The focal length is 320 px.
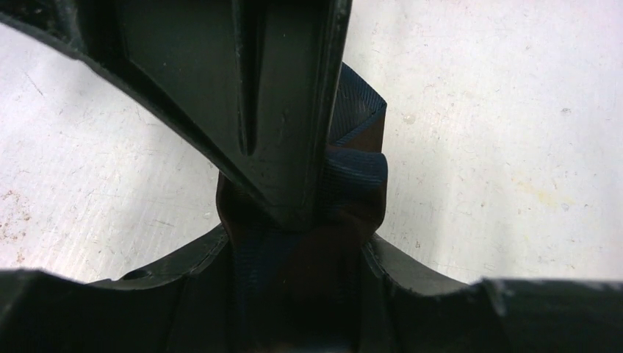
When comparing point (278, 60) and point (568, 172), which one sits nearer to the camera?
point (278, 60)

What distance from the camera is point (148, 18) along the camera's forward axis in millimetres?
60

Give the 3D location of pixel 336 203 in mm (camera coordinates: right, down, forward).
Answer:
(8, 7, 102)

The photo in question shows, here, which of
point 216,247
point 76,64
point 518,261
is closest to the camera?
point 216,247

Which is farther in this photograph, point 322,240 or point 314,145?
point 322,240

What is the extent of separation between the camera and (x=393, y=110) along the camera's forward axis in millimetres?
171

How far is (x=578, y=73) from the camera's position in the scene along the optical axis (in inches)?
7.04

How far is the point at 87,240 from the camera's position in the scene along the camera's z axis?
152mm

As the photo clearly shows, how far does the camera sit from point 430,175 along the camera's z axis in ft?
0.534

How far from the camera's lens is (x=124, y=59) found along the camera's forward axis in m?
0.064

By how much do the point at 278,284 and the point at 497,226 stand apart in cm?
11.7

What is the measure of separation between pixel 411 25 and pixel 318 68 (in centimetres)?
15.0

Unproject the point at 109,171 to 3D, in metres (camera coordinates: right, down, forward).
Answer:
(-0.102, -0.004, 0.161)

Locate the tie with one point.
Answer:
[357, 166]

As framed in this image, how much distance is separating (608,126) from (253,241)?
0.655ft

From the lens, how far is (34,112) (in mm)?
169

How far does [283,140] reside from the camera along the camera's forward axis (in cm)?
7.6

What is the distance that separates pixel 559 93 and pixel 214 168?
0.194 meters
